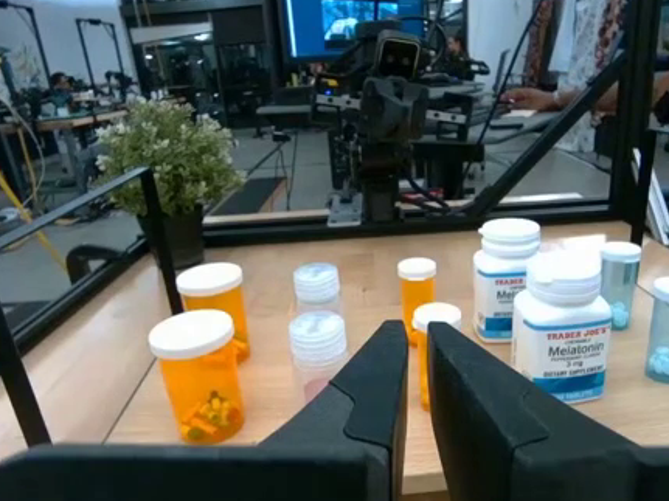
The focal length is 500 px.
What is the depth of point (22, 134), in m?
4.231
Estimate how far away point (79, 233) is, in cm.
337.0
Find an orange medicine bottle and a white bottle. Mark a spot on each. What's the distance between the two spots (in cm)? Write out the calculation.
Orange medicine bottle: at (191, 342), depth ~ 26.6 cm
White bottle: at (564, 312), depth ~ 27.2 cm
Gap in the image plane ~ 20.1 cm
Depth gap = 27.2 - 26.6 = 0.6 cm
Total distance = sqrt(gap in the image plane**2 + depth gap**2) = sqrt(20.1**2 + 0.6**2) = 20.1 cm
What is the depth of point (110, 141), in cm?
59.9
